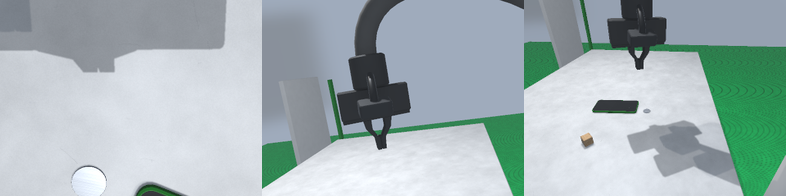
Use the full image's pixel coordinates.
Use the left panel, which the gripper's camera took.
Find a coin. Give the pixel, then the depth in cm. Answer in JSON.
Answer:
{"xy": [89, 182], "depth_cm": 25.4}

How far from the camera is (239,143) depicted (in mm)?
249

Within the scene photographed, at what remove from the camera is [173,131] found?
0.249 metres

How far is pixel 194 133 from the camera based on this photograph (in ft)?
0.816

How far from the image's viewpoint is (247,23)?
0.237 meters

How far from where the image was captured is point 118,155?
9.94 inches

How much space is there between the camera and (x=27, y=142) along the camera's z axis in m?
0.252
